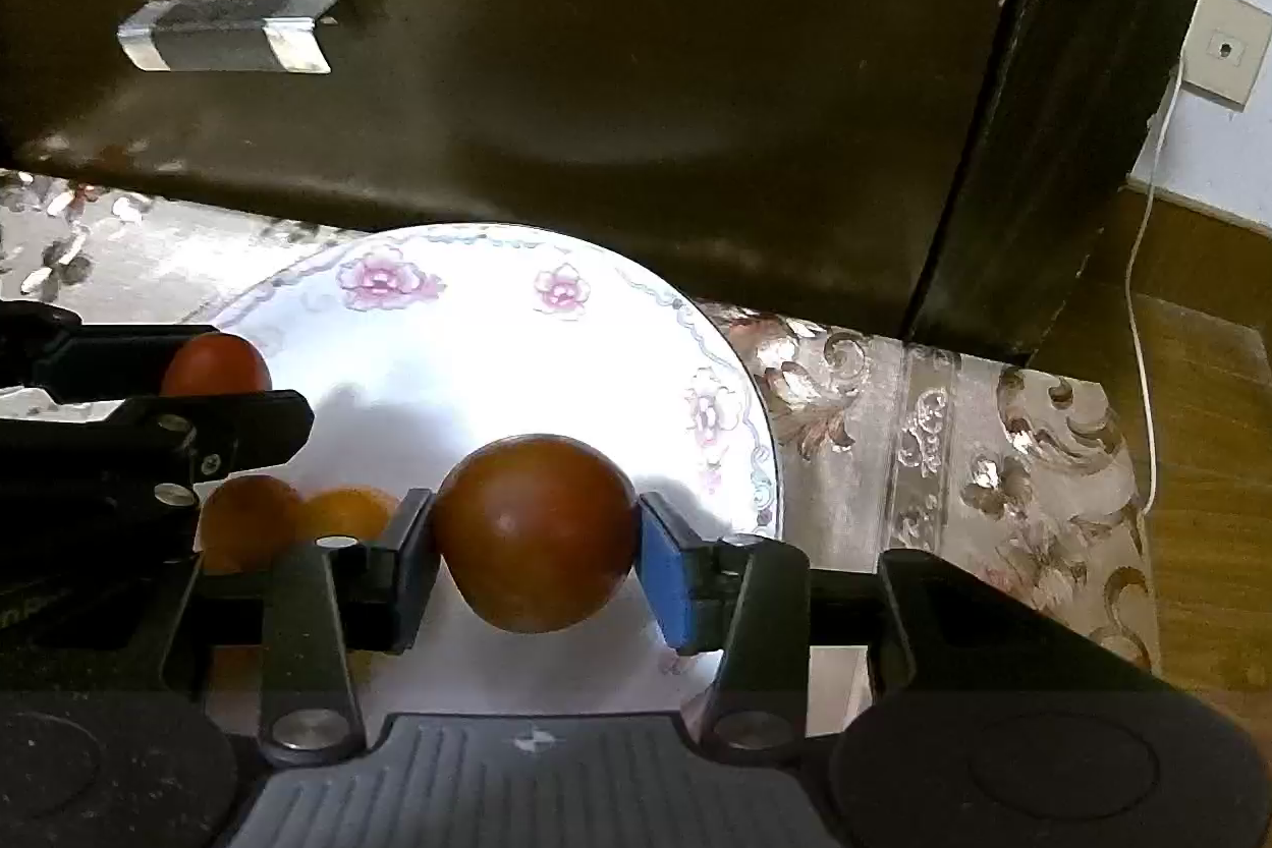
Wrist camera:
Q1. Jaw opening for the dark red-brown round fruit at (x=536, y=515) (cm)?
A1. 3.4

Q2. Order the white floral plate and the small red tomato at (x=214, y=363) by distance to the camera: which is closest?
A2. small red tomato

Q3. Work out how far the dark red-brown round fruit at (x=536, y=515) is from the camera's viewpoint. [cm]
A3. 12.1

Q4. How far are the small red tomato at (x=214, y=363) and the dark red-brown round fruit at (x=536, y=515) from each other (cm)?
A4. 9.1

